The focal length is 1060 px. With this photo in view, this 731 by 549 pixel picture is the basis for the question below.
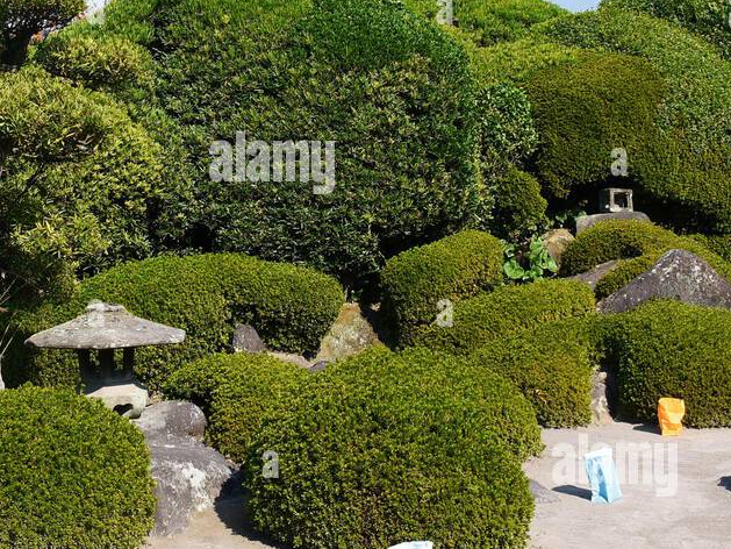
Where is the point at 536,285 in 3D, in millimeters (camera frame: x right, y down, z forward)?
(2067, 125, 13129)

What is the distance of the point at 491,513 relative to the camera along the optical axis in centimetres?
740

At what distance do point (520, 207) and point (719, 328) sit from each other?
5.18m

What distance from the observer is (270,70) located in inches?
539

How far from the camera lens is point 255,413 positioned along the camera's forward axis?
32.3 ft

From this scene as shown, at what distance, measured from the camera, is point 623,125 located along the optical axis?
17.3 metres

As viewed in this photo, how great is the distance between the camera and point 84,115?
9355 mm

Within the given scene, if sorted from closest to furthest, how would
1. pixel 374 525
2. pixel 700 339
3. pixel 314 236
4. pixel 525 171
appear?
pixel 374 525, pixel 700 339, pixel 314 236, pixel 525 171

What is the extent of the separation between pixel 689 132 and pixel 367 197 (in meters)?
6.68

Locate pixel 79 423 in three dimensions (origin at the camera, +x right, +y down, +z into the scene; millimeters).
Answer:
(-2116, 1107, 7726)

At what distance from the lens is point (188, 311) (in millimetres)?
11645

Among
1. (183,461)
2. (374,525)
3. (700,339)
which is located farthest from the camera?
(700,339)

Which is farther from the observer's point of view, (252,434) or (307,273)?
(307,273)

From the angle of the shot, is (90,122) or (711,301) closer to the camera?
(90,122)

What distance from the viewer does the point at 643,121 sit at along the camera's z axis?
57.0 ft

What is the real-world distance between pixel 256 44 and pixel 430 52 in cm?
245

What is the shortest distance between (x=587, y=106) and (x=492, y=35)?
23.4 feet

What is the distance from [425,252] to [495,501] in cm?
662

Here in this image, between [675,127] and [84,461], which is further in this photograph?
[675,127]

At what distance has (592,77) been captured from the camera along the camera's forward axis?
17.5 metres

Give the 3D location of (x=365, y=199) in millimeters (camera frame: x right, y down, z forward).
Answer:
(-6, -993, 13951)

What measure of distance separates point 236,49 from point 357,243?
301 centimetres

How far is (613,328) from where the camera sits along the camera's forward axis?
39.6 ft
